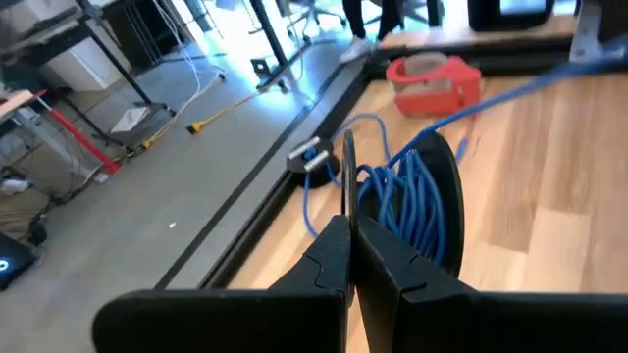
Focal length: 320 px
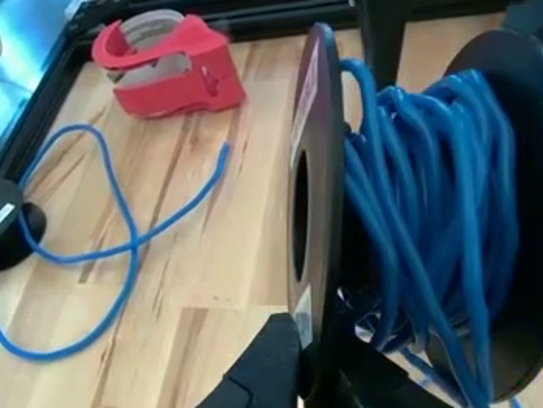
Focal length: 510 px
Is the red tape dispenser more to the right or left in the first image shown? right
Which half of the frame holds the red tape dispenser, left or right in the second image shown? left
